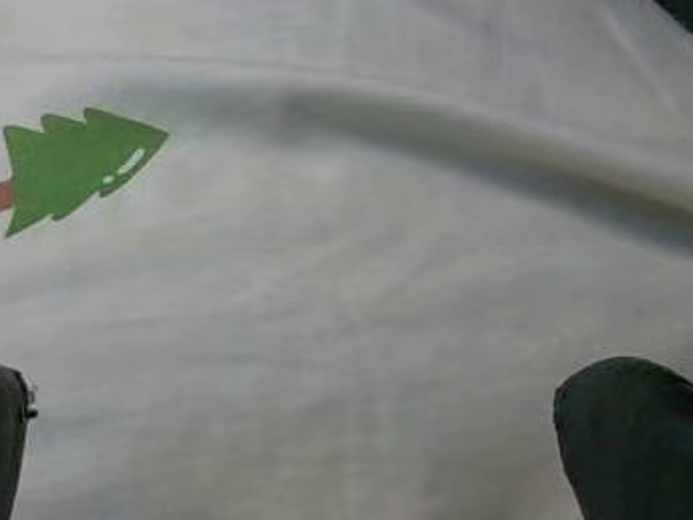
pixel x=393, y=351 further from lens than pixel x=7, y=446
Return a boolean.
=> true
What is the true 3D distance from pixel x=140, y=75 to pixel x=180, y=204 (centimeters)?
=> around 5 centimetres
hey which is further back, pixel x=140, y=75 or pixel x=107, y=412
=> pixel x=140, y=75
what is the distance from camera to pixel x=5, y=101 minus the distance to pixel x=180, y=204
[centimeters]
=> around 4 centimetres
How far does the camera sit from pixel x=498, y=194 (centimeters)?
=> around 20 centimetres
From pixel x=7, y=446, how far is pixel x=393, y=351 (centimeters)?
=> around 10 centimetres
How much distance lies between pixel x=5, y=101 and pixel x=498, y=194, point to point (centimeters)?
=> around 14 centimetres
